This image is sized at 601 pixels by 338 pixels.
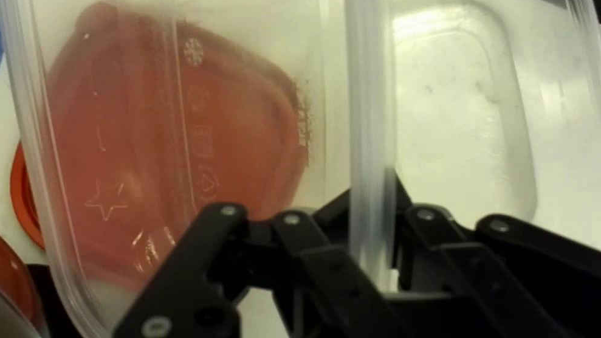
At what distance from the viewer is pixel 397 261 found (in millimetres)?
99

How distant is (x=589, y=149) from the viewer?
0.313m

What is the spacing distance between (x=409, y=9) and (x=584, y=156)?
159mm

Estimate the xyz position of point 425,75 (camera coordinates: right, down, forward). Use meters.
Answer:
(0.084, -0.063, 0.299)

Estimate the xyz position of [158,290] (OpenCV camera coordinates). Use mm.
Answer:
(-30, 26, 95)

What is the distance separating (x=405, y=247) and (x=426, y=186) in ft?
0.609

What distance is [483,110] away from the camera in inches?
11.96

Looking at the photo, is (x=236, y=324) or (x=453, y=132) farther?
(x=453, y=132)

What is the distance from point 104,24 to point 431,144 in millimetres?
218

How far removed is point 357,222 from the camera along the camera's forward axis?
0.419ft

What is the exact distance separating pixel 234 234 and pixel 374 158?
0.154ft

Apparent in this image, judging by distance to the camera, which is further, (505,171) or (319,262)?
(505,171)

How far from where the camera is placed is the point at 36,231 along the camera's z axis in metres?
0.263

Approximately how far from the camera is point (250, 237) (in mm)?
117

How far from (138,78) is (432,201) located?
20.4cm

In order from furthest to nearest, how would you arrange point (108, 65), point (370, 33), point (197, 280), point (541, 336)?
1. point (108, 65)
2. point (370, 33)
3. point (197, 280)
4. point (541, 336)

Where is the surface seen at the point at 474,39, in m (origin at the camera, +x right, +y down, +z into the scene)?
(0.117, -0.087, 0.300)

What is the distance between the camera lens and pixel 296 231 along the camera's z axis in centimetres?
11.9

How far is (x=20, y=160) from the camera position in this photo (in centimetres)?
25.5

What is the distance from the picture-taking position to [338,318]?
0.082 meters

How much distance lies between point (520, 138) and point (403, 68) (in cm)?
9.5

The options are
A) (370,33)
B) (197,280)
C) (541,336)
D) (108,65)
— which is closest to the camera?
(541,336)

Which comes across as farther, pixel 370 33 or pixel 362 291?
pixel 370 33
